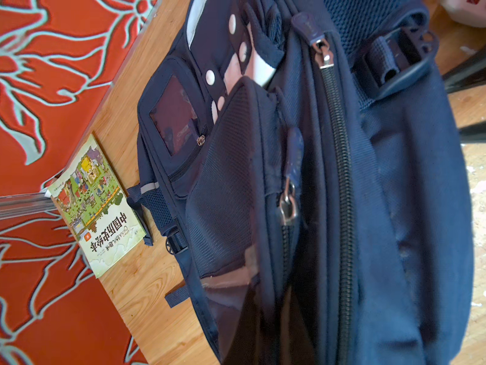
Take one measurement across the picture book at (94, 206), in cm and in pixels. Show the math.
True span ≈ 23.2 cm
Edge pixels: (70, 163), (122, 256)
Apparent span = √((122 - 70)² + (256 - 163)²) = 107 px
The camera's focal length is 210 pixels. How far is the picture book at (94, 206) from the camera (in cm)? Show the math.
Depth = focal length · true span / apparent span = 210 · 23.2 / 107 = 45.5 cm
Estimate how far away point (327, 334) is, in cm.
8.6
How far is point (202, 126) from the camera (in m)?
0.270
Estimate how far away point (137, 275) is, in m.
0.428
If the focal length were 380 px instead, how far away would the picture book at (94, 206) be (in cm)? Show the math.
Depth = focal length · true span / apparent span = 380 · 23.2 / 107 = 82.4 cm
